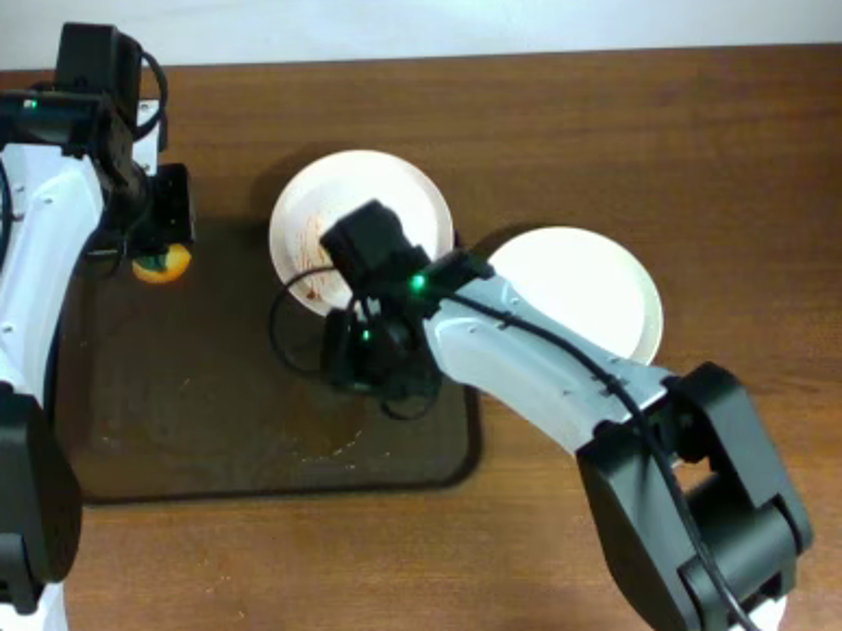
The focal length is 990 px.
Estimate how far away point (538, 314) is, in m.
0.61
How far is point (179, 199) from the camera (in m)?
0.79
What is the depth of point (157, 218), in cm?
79.2
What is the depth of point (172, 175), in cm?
79.6
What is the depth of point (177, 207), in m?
0.79
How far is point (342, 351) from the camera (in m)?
0.84
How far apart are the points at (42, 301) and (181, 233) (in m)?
0.25
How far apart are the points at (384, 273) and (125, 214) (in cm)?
19.7
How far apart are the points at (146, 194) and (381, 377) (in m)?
0.24
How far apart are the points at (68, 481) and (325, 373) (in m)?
0.32
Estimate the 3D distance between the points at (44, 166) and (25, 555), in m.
0.23
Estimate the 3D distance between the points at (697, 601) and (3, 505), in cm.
35.7
